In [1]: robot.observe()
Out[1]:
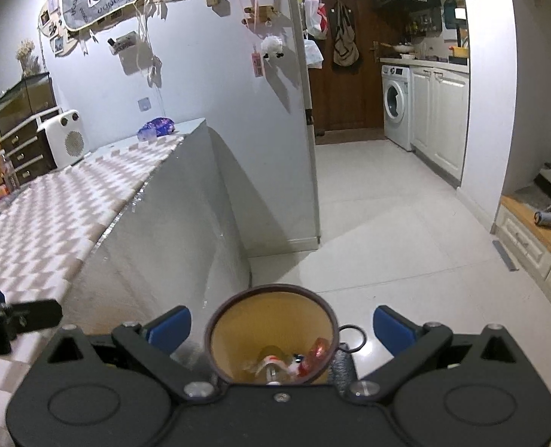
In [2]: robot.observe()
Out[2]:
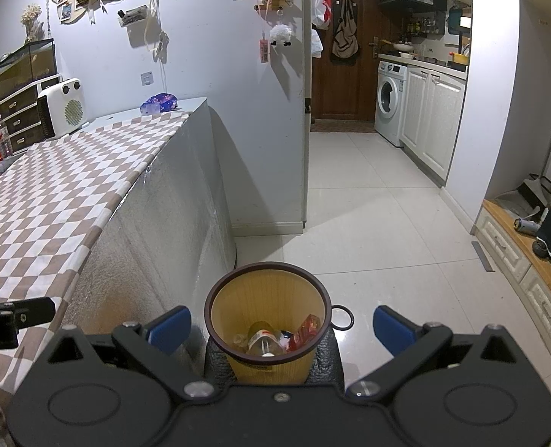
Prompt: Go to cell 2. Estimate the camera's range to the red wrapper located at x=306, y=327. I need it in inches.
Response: 22.0 in

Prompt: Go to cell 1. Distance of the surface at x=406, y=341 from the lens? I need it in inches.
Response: 3.6 in

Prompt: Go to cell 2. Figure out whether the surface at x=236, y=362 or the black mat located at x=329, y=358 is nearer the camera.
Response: The surface at x=236, y=362

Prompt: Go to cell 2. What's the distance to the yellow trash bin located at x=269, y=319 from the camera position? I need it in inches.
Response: 27.8 in

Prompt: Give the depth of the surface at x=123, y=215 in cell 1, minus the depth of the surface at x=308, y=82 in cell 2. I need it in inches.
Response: -26.0 in

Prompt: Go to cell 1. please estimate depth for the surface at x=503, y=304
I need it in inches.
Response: 36.2 in

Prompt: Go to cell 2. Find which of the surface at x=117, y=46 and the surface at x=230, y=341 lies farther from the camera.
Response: The surface at x=117, y=46

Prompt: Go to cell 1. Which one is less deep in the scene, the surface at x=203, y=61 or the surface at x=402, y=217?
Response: The surface at x=203, y=61

